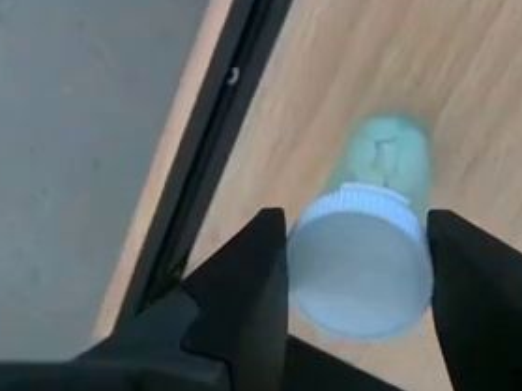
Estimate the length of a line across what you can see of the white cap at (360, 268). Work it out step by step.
Physical span ≈ 2.7 cm
Edge pixels: (354, 183), (365, 340)
Span in pixels = sqrt((365 - 354)^2 + (340 - 183)^2) = 157 px
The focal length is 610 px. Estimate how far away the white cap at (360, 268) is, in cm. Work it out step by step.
Depth = focal length * physical span / span in pixels = 610 * 2.7 / 157 = 10.5 cm
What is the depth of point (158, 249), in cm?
19.9
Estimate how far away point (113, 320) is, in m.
0.222
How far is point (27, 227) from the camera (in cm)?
119.4
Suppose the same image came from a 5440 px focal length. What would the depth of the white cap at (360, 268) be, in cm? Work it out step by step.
Depth = focal length * physical span / span in pixels = 5440 * 2.7 / 157 = 93.6 cm
